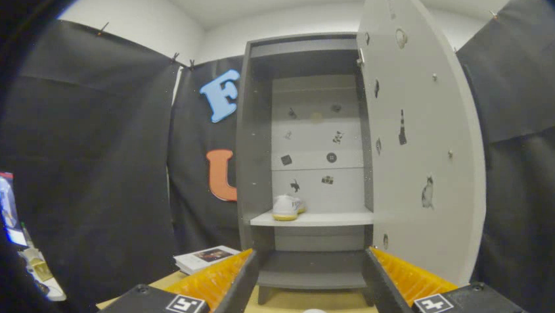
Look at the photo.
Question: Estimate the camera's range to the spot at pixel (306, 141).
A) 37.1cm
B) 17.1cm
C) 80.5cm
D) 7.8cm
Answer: C

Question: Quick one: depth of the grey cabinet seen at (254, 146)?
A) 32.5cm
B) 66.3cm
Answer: B

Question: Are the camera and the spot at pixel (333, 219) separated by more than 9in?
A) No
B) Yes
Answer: B

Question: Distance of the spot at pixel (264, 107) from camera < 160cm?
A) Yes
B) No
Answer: A

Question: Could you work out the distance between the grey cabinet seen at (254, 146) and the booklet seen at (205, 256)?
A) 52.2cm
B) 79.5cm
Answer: A

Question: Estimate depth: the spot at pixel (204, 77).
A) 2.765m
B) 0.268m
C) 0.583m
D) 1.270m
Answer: D

